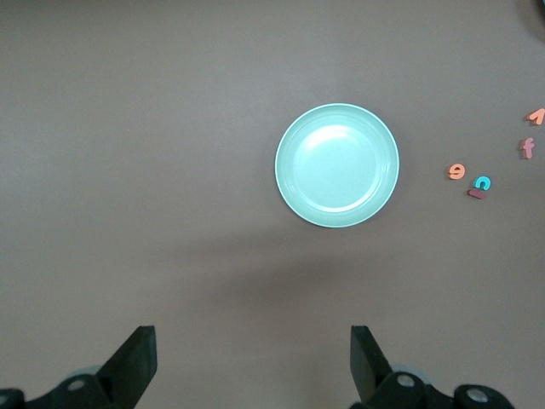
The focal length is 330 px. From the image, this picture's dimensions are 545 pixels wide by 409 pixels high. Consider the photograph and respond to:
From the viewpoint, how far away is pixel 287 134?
52.1 cm

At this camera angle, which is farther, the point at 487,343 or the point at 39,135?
the point at 487,343

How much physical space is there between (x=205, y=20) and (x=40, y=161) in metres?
0.361

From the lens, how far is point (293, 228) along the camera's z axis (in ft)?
1.857

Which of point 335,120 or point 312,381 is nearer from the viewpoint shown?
point 335,120

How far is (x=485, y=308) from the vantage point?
58.4 centimetres

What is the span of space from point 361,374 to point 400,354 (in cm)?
54.2

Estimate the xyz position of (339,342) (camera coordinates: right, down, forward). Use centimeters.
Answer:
(11.6, 24.2, 59.5)

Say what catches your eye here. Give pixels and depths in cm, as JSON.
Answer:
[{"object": "green plate", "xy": [336, 166], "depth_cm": 54.6}]

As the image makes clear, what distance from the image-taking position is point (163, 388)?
610mm

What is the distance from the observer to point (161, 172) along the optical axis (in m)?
0.554

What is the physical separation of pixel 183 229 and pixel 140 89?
240 millimetres

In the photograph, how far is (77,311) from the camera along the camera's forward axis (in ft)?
1.935

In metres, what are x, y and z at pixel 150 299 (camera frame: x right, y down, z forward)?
(-0.223, 0.163, 0.586)

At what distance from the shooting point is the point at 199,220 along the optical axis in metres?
0.565

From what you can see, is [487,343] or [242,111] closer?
[242,111]

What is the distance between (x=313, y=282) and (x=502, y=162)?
37.7 cm

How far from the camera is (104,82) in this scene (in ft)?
1.749
